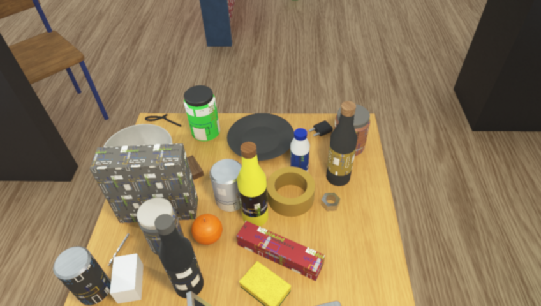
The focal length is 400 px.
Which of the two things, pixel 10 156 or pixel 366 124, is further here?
pixel 10 156

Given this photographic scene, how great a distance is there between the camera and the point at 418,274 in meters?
1.739

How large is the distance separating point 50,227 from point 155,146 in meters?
1.487

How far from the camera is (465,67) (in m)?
2.423

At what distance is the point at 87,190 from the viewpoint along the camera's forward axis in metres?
2.116

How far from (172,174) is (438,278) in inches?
55.22

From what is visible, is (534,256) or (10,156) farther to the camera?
(10,156)

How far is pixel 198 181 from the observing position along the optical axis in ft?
3.262

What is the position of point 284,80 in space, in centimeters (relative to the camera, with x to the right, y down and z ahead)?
(9.4, -50.2, 272.5)

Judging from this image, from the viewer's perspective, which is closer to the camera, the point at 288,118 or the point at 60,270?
the point at 60,270

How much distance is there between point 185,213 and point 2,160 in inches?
65.17

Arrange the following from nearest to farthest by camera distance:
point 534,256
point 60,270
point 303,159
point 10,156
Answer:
1. point 60,270
2. point 303,159
3. point 534,256
4. point 10,156

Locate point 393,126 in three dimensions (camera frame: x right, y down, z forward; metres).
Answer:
(0.737, -0.159, 2.380)

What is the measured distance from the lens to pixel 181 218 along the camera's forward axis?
91.1 cm

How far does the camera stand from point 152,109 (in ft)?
8.368

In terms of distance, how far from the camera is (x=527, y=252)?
1794 millimetres

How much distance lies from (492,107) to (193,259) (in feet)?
6.746

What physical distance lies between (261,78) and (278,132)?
1.715 m

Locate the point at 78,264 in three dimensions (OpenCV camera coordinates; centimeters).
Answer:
(-34.6, 20.1, 71.3)

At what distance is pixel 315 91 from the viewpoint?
8.628ft

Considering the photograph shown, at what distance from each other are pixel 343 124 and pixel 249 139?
1.057ft

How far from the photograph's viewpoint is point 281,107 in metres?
2.530

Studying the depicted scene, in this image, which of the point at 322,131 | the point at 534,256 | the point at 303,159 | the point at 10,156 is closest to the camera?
the point at 303,159
